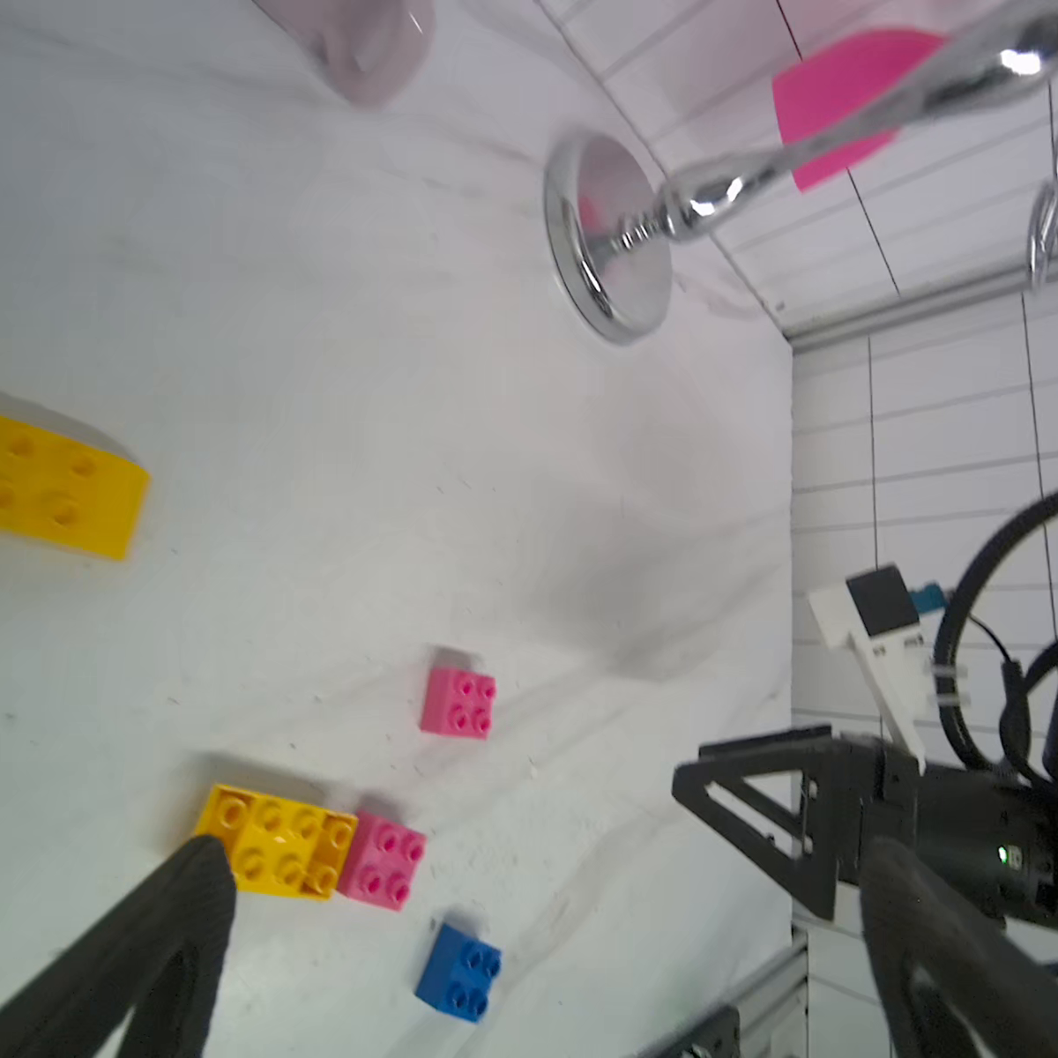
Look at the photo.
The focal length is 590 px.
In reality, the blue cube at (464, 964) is 1.4 inches wide.
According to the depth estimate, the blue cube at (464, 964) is 11.8 inches from the camera.
